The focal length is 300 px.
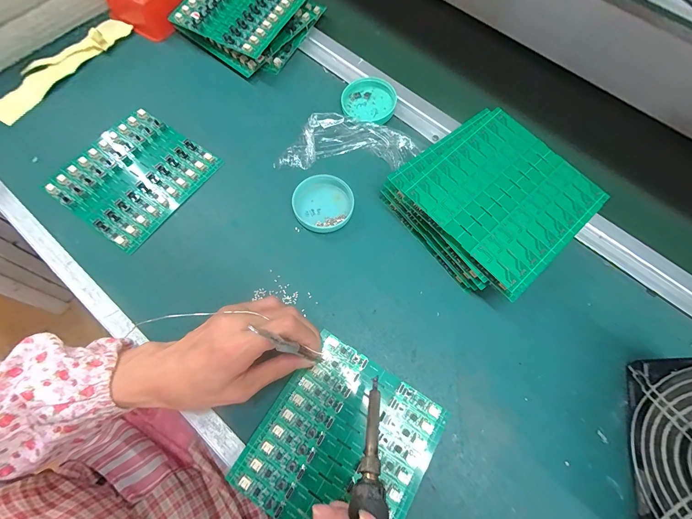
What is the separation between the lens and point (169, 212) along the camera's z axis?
323 mm

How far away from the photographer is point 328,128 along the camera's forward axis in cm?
36.0

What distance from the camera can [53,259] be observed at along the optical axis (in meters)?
0.296

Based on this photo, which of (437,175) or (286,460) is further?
(437,175)

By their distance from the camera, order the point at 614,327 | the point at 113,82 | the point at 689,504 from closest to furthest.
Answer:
the point at 689,504, the point at 614,327, the point at 113,82

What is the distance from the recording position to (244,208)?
1.075 feet

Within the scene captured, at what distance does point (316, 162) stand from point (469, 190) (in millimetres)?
172

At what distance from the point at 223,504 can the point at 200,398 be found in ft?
0.769

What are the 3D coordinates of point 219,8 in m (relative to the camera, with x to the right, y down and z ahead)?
(-0.162, -0.321, 0.386)

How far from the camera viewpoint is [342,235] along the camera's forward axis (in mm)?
322

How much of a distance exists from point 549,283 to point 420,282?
5.38 inches

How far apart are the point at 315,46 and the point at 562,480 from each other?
553mm

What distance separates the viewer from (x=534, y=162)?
0.953 ft

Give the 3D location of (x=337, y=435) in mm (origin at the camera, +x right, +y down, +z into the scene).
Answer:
(-7, 150, 256)

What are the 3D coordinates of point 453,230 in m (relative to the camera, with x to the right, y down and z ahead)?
(0.097, -0.026, 0.271)

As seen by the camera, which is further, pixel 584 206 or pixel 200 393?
pixel 584 206

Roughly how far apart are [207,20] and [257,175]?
225mm

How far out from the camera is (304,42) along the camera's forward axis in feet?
1.356

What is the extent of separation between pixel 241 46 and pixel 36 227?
0.990ft

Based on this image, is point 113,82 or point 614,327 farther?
point 113,82

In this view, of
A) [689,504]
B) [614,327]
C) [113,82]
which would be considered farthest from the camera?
[113,82]

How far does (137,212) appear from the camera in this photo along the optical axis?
12.56 inches

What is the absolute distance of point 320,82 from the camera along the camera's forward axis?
391 millimetres
